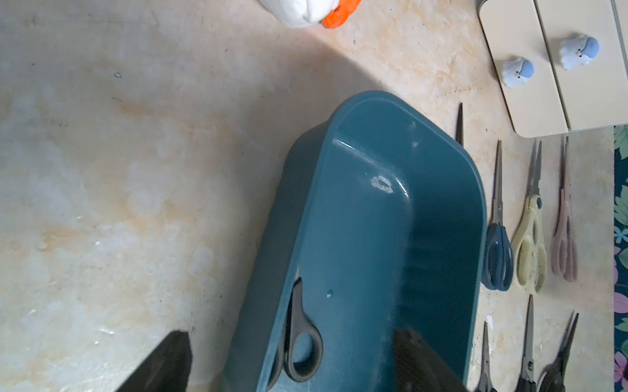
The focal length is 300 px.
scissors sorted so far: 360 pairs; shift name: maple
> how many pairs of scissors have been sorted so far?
360 pairs of scissors have been sorted so far.
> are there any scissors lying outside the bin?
yes, there are
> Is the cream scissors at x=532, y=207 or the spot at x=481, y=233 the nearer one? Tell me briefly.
The spot at x=481, y=233 is nearer the lens.
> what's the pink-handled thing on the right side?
a pair of scissors
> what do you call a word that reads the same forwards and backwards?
a palindrome
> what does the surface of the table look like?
it's pale with blotchy, tan marble-like patches.
